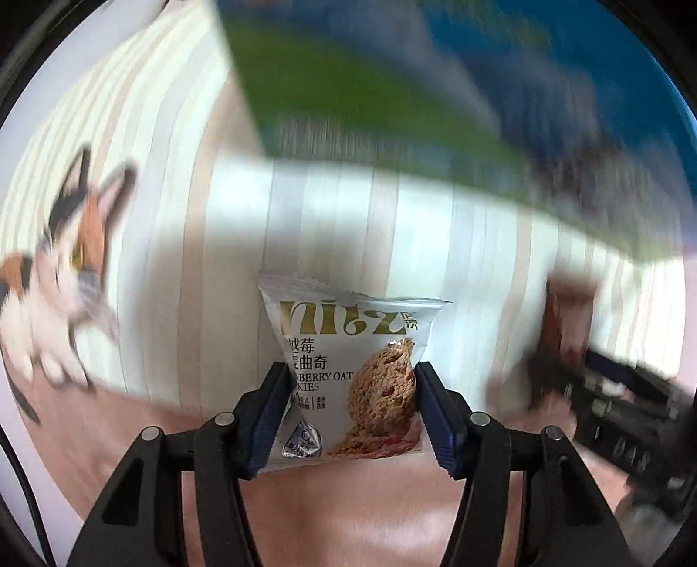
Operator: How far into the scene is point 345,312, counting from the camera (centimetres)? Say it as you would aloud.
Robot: nine centimetres
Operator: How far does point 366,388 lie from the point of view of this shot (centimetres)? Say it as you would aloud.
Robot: nine centimetres
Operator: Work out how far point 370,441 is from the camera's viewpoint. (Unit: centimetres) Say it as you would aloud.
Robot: nine centimetres
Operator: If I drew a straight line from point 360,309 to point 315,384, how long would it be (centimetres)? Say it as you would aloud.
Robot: three centimetres
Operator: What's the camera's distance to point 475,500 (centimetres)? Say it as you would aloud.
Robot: four centimetres
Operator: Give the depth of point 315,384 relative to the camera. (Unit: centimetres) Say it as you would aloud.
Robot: nine centimetres
